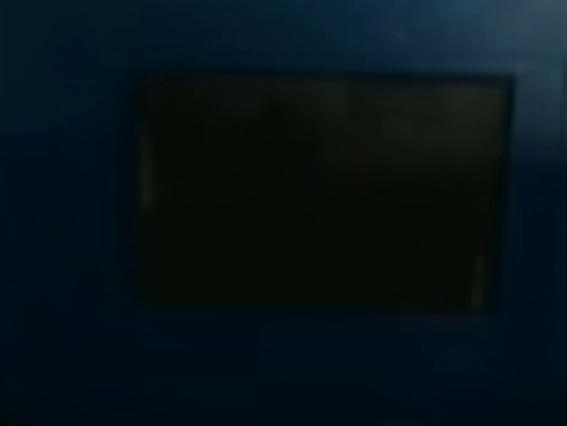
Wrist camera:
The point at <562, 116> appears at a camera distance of 8.6 centimeters.
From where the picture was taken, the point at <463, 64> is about 8.4 centimeters away.
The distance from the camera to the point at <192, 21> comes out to 8.3 centimeters.
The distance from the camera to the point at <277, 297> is 9.0 centimeters.
